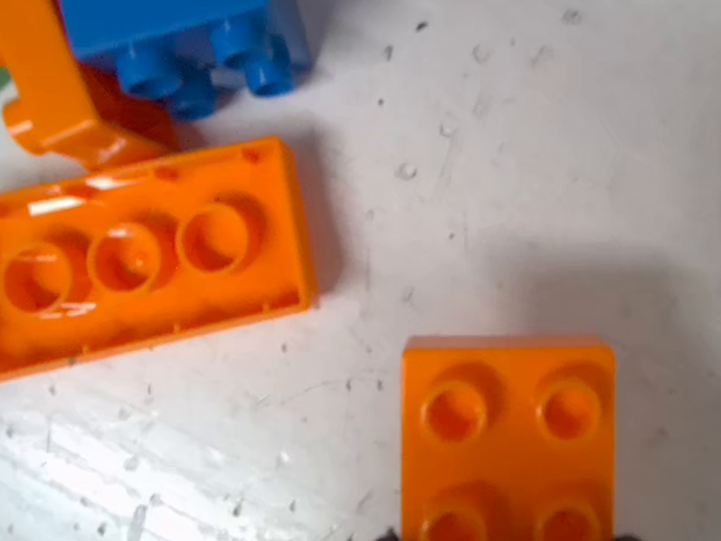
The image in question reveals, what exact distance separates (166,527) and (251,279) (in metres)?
0.050

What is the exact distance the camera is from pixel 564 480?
84mm

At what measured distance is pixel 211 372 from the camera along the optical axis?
0.446 ft

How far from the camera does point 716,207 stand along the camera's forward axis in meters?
0.118

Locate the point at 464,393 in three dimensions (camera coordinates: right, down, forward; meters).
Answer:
(0.015, 0.016, 0.087)

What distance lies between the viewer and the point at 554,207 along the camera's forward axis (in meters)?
0.124

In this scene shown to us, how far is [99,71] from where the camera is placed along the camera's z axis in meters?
0.114

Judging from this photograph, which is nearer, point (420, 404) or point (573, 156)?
point (420, 404)

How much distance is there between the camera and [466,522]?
8.6 cm

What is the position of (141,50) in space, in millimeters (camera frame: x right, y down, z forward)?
(-35, -35, 110)

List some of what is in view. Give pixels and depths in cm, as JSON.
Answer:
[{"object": "long orange studded brick", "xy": [510, 437], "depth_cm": 8.6}]

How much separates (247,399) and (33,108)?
6.2 cm

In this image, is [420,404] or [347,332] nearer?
[420,404]

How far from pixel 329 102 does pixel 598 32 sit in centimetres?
6.0

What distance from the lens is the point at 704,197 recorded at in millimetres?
118

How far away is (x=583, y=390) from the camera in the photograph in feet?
0.269

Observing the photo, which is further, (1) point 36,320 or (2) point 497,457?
(1) point 36,320

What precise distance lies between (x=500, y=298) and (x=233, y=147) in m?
0.059
